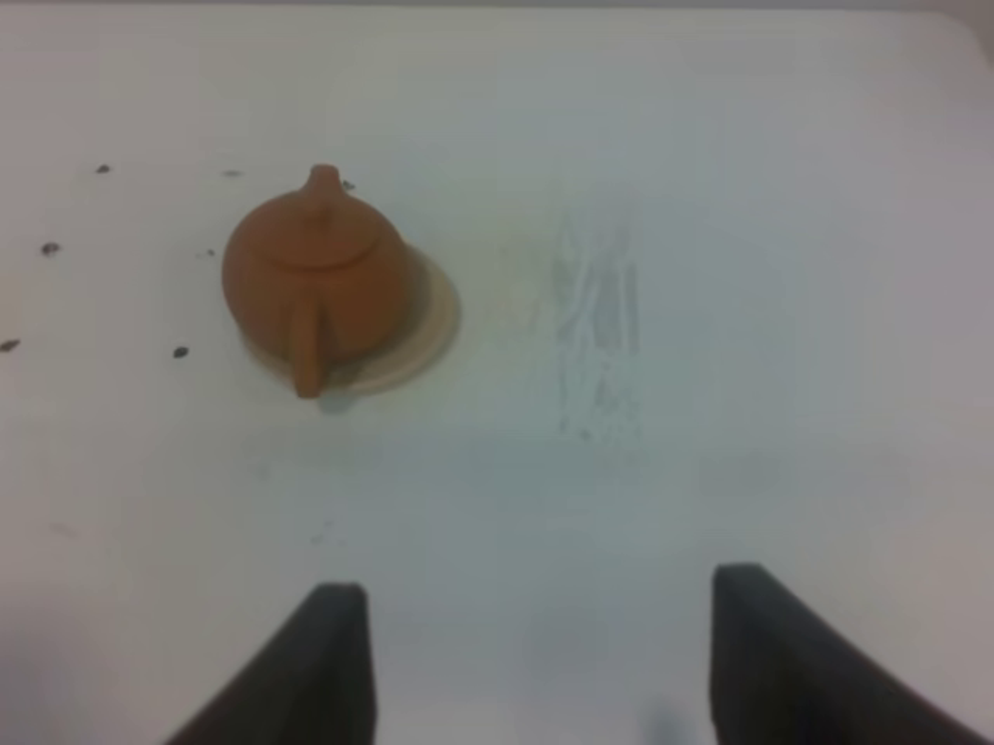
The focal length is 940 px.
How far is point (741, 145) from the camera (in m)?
0.565
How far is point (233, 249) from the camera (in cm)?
43.6
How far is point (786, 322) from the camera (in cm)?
47.6
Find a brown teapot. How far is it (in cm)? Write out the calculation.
Pixel: (319, 272)
Edges: (262, 206), (372, 350)
Apparent size = sqrt((372 - 262)^2 + (350 - 206)^2) = 181 px
Real size ≈ 8.4 cm
Distance from the camera = focal length * real size / apparent size = 940 * 8.4 / 181 = 43.6 cm
